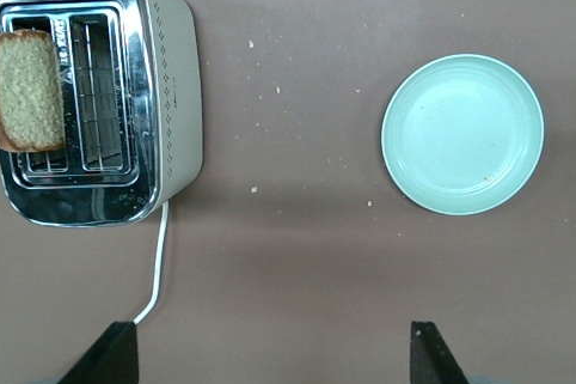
[INFO] axial distance tip to the bread slice at x=16, y=67 (cm): 23.0
[INFO] the bread slice at x=16, y=67 left-right relation to gripper: left
[INFO] gripper-frame vertical shift to the bread slice at x=16, y=67 (cm; use signs: + is up): 11.6
